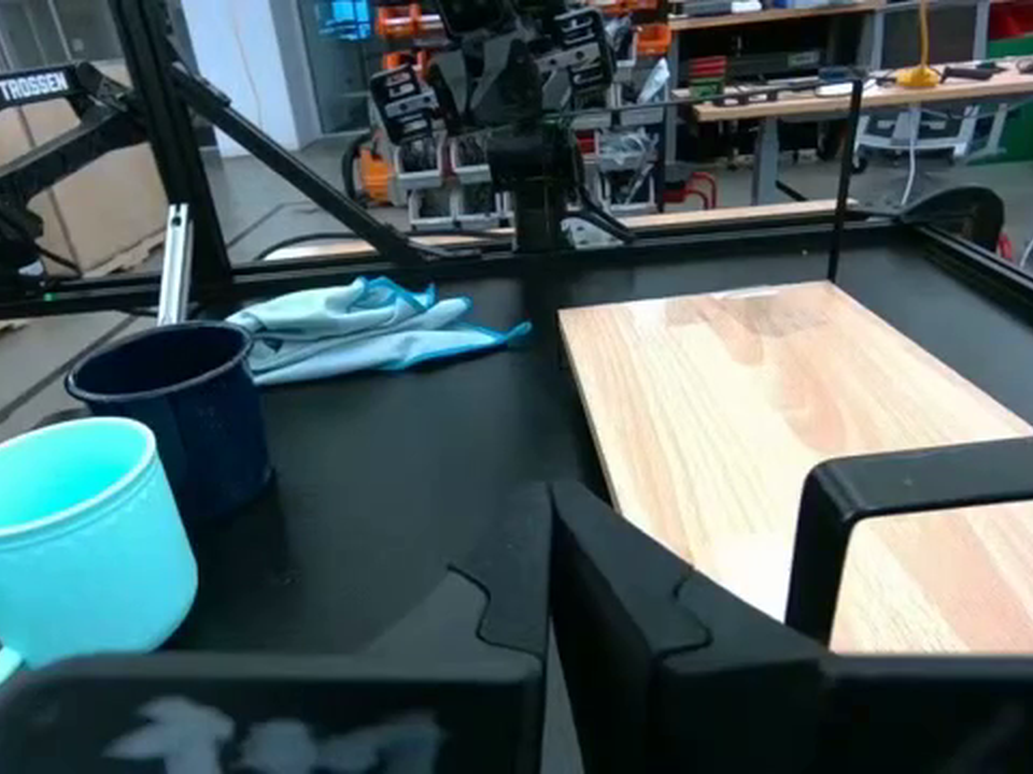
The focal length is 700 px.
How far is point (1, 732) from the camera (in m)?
0.036
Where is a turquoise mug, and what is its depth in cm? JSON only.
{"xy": [54, 523], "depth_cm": 25.7}
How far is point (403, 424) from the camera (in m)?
0.480
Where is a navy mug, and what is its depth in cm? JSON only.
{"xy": [203, 383], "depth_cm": 36.3}
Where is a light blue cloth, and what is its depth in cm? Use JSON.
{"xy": [332, 332], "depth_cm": 55.8}
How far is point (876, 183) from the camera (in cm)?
332.6
